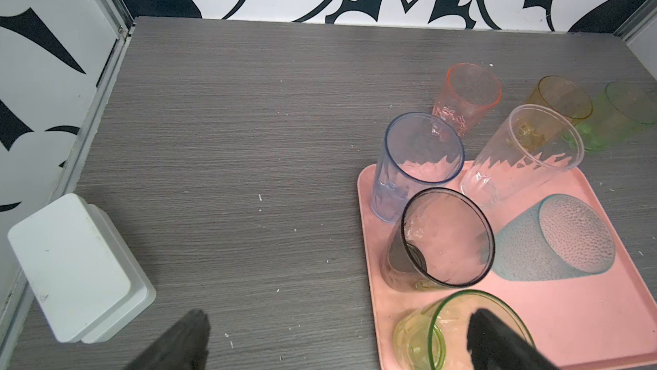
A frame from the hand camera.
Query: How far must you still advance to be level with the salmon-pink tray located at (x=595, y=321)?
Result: Close to 16.7 centimetres.
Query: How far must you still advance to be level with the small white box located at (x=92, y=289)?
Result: Close to 13.1 centimetres.
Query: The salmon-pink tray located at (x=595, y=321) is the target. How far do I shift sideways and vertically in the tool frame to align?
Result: Shift 33.8 centimetres right and 23.2 centimetres down.
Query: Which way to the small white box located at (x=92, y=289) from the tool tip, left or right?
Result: The small white box located at (x=92, y=289)? left.
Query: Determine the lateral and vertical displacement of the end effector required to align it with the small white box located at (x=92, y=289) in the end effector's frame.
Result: Go 23.7 centimetres left and 12.8 centimetres down.
